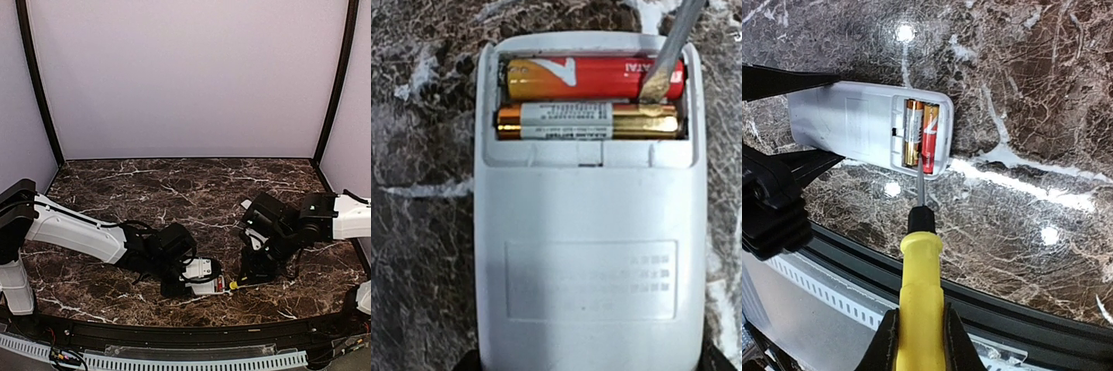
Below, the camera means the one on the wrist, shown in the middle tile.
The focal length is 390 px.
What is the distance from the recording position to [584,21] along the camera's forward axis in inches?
4.06

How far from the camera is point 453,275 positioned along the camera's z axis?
11.0cm

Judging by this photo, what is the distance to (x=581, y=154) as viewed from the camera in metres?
0.086

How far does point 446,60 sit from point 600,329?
0.087 m

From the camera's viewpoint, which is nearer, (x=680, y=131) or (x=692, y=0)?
(x=692, y=0)

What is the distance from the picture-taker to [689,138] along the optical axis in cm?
8.5

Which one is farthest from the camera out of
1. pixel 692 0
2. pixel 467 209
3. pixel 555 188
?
pixel 467 209

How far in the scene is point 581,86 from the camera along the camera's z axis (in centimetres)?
8.8

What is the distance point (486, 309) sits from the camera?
0.278 ft

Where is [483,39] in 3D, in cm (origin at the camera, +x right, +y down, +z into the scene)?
(-2.2, -4.3, 10.9)

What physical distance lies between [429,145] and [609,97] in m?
0.056

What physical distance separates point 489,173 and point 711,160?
0.057m

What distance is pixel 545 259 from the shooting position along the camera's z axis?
8.4 centimetres

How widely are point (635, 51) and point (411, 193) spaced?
7.6 cm

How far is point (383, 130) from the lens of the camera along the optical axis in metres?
0.115

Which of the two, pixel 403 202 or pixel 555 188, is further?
pixel 403 202

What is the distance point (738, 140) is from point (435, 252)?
91 millimetres

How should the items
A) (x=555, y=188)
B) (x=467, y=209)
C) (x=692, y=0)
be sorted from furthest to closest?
(x=467, y=209)
(x=555, y=188)
(x=692, y=0)

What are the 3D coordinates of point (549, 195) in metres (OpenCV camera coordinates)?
(-0.002, 0.002, 0.084)

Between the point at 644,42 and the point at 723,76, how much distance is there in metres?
0.026

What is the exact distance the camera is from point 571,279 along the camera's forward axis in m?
0.083

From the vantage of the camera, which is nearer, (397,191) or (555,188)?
(555,188)

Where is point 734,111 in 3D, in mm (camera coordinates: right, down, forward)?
(48, -19, 95)
